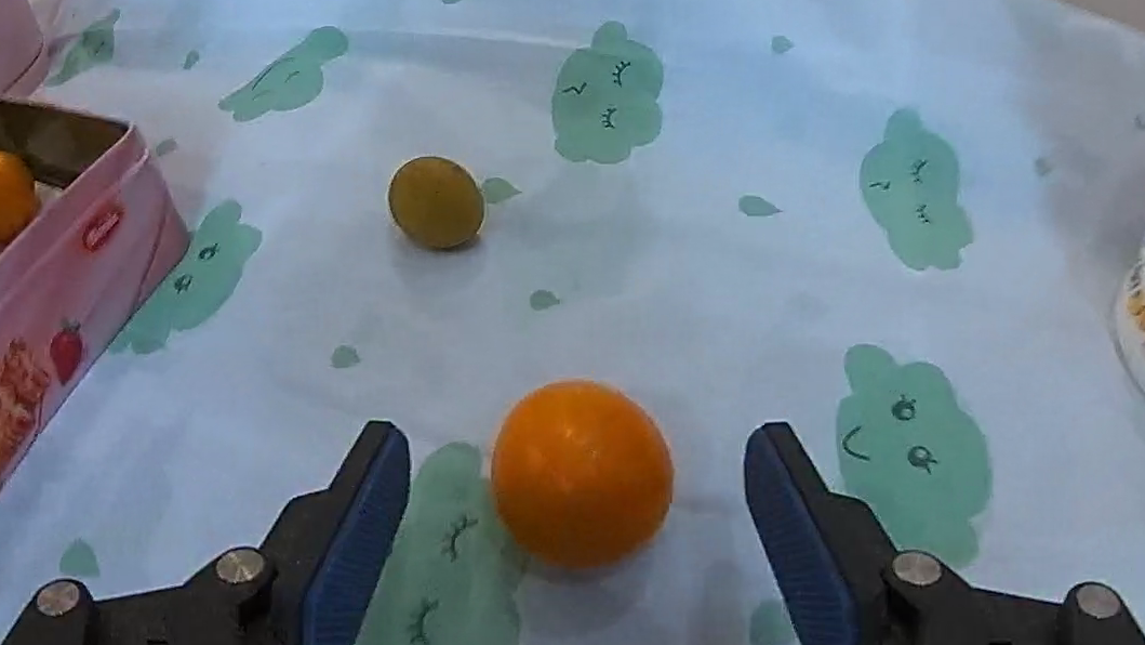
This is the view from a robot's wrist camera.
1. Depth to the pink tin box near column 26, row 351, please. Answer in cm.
roughly 13.9 centimeters
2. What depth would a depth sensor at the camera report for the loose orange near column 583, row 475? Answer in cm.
roughly 11.4 centimeters
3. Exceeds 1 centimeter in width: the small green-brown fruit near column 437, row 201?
yes
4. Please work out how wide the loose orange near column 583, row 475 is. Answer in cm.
roughly 3.5 centimeters
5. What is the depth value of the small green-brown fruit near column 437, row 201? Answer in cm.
roughly 18.9 centimeters
